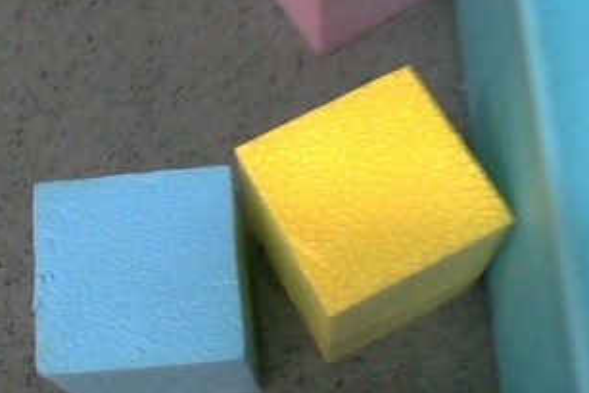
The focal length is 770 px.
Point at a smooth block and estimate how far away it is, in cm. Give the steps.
Location: (142, 313)
Opposite edges: (35, 297), (245, 279)
Size in the image = √((245 − 35)² + (297 − 279)²) = 211 px
True size ≈ 5.9 cm
Depth = focal length × true size ÷ size in the image = 770 × 5.9 ÷ 211 = 21.5 cm
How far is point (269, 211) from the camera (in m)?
0.22
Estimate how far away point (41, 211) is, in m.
0.22
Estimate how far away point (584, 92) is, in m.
0.29
